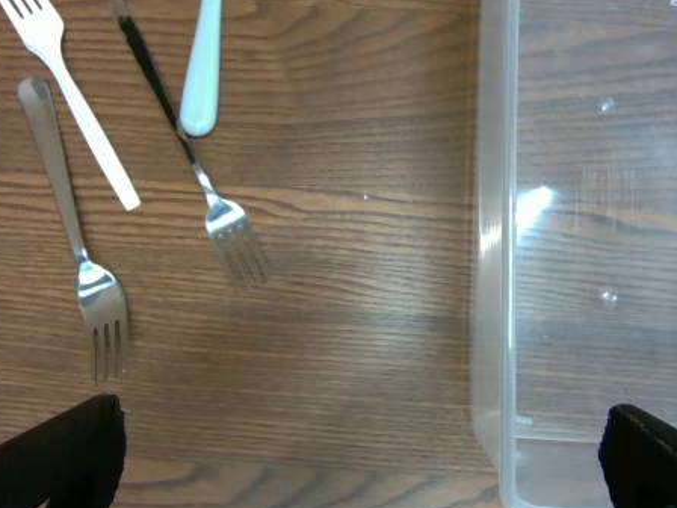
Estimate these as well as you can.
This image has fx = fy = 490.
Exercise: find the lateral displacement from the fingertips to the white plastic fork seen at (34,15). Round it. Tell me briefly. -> Approximately 0.21m to the left.
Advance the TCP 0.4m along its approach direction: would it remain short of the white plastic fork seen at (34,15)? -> no
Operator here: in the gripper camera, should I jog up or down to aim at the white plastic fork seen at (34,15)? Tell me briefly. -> Move the hand up.
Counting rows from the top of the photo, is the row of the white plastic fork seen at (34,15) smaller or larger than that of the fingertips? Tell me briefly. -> The row number is smaller for the white plastic fork seen at (34,15).
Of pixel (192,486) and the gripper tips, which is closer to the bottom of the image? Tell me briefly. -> Pixel (192,486) is nearer the bottom of the image than the gripper tips.
